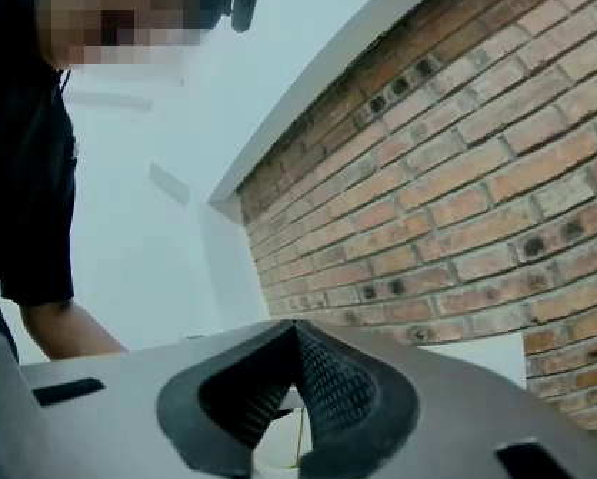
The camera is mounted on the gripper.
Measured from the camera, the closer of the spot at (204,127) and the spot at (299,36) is the spot at (299,36).
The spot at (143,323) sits 70.4 cm from the camera.
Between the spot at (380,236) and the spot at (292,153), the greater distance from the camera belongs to the spot at (292,153).
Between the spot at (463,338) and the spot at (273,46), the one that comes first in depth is the spot at (463,338).
